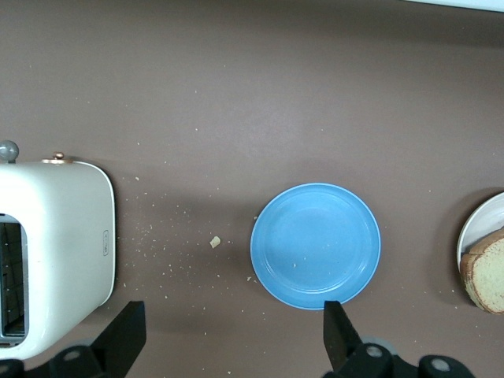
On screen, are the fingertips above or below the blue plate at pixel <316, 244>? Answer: Below
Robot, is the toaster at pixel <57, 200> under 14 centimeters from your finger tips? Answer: No
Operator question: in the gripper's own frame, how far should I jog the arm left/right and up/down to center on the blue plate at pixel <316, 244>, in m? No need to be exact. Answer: 0.11 meters to the right / 0.05 meters down
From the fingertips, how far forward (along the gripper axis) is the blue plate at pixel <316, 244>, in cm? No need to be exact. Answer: Approx. 31 centimeters
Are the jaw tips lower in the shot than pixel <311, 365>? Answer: No
